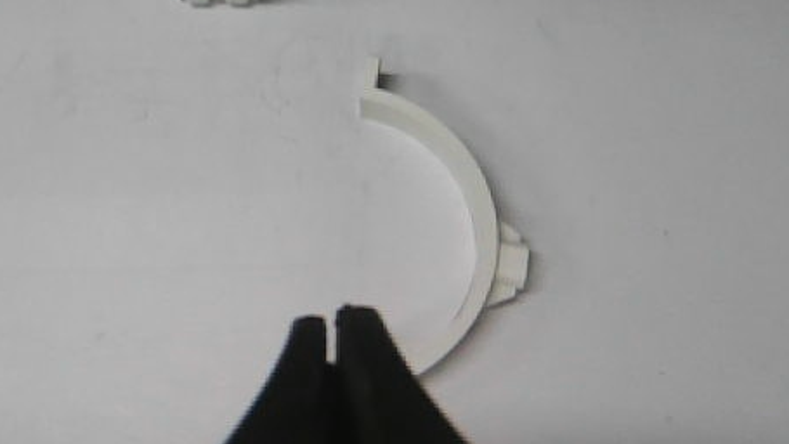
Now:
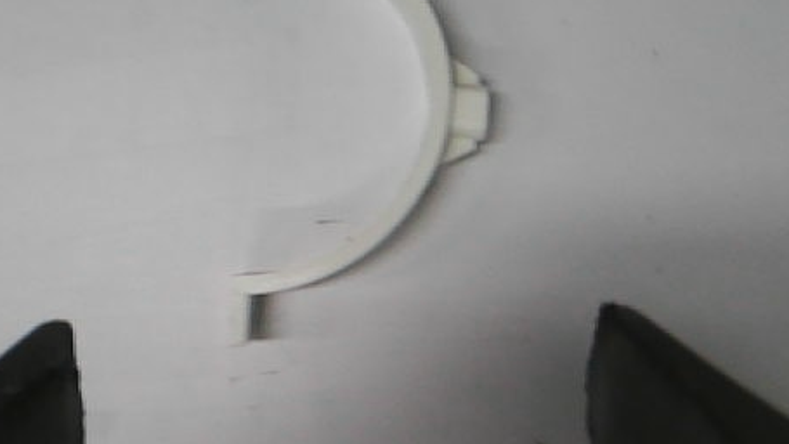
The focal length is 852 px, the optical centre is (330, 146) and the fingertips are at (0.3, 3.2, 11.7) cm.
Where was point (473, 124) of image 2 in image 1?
[514, 275]
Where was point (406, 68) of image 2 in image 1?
[458, 224]
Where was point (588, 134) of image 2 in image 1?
[611, 293]
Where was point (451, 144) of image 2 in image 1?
[495, 290]
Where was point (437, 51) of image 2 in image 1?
[487, 212]
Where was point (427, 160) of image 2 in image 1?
[474, 301]
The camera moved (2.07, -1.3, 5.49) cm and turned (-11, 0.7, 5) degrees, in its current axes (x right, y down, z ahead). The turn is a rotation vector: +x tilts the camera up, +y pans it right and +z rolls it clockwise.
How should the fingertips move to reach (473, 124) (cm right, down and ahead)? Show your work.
Same point in image 1: (514, 275)
Lens distortion: small
Corrected for the turn = (514, 275) rotated by (11, -0.7, -5) degrees = (505, 95)
Shift in x = 505 - 473 = 32 px
Pixels from centre = 505 - 330 = 175 px
Depth = (focal length * move right - pixels from centre * move ahead) / shift = (852 * 2.07 - 175 * 5.49) / 32 = (1763.64 - 960.75) / 32 = 802.89 / 32 = 25.1 cm
Right of the camera = (x - centre x) * depth / focal length = (473 - 330) * 25.1 / 852 = 4.2 cm
Down from the camera = (y - centre y) * depth / focal length = (124 - 146) * 25.1 / 852 = -0.6 cm
Offset = (right, down, depth) - fingertips = (4.2, -0.6, 25.1) - (0.3, 3.2, 11.7) = (3.9, -3.8, 13.4) cm
Between the fingers? no
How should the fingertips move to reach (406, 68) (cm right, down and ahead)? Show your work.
Same point in image 1: (458, 224)
Lens distortion: small
Corrected for the turn = (458, 224) rotated by (11, -0.7, -5) degrees = (447, 49)
Shift in x = 447 - 406 = 41 px
Pixels from centre = 447 - 330 = 117 px
Depth = (focal length * move right - pixels from centre * move ahead) / shift = (852 * 2.07 - 117 * 5.49) / 41 = (1763.64 - 642.33) / 41 = 1121.31 / 41 = 27.3 cm
Right of the camera = (x - centre x) * depth / focal length = (406 - 330) * 27.3 / 852 = 2.4 cm
Down from the camera = (y - centre y) * depth / focal length = (68 - 146) * 27.3 / 852 = -2.5 cm
Offset = (right, down, depth) - fingertips = (2.4, -2.5, 27.3) - (0.3, 3.2, 11.7) = (2.1, -5.7, 15.6) cm
Between the fingers? no
